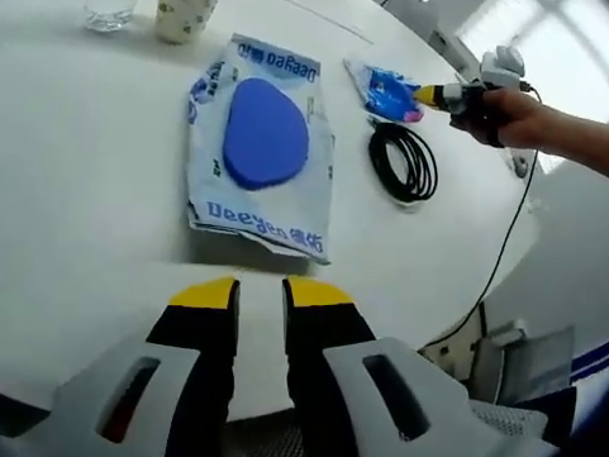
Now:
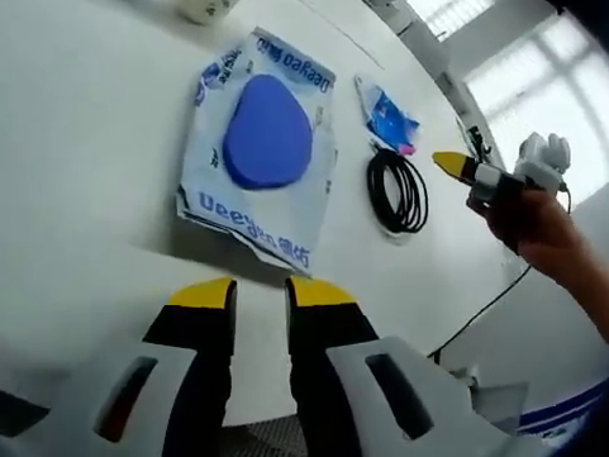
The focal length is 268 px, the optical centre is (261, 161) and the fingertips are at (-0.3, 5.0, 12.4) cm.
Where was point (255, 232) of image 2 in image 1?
[264, 228]
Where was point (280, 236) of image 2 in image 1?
[291, 227]
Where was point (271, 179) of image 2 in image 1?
[273, 176]
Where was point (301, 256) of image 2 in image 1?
[315, 242]
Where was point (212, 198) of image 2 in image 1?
[219, 205]
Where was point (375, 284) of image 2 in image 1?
[392, 257]
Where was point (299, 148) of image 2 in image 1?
[296, 141]
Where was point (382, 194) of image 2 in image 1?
[388, 167]
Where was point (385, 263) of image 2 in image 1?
[401, 235]
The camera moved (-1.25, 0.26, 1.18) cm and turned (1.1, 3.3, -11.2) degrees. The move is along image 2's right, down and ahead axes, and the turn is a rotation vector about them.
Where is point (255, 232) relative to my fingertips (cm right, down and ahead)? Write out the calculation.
In image 1: (264, 228)
Lens distortion: small
Without the rotation = (264, 228) rotated by (-1.1, -3.3, 11.2) degrees = (235, 231)
Parallax in x = 235 - 255 = -20 px
Pixels from centre = 235 - 261 = -26 px
Depth = (focal length · move right - pixels from centre · move ahead) / parallax = (268 · (-1.25) - (-26) · 1.18) / (-20) = (-335 - (-30.68)) / (-20) = -304.32 / (-20) = 15.2 cm
Right of the camera = (x - centre x) · depth / focal length = (255 - 261) · 15.2 / 268 = -0.3 cm
Down from the camera = (y - centre y) · depth / focal length = (232 - 161) · 15.2 / 268 = 4.0 cm
Offset = (right, down, depth) - fingertips = (-0.3, 4.0, 15.2) - (-0.3, 5.0, 12.4) = (0.0, -1.0, 2.8) cm
Would the fingertips close on that exact spot? no
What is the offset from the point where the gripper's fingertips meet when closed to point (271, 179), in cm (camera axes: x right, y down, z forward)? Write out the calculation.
In image 1: (273, 176)
Lens distortion: small
Without the rotation = (273, 176) rotated by (-1.1, -3.3, 11.2) degrees = (254, 182)
Parallax in x = 254 - 271 = -17 px
Pixels from centre = 254 - 261 = -7 px
Depth = (focal length · move right - pixels from centre · move ahead) / parallax = (268 · (-1.25) - (-7) · 1.18) / (-17) = (-335 - (-8.26)) / (-17) = -326.74 / (-17) = 19.2 cm
Right of the camera = (x - centre x) · depth / focal length = (271 - 261) · 19.2 / 268 = 0.7 cm
Down from the camera = (y - centre y) · depth / focal length = (179 - 161) · 19.2 / 268 = 1.3 cm
Offset = (right, down, depth) - fingertips = (0.7, 1.3, 19.2) - (-0.3, 5.0, 12.4) = (1.0, -3.7, 6.8) cm
Would the fingertips close on that exact spot? no
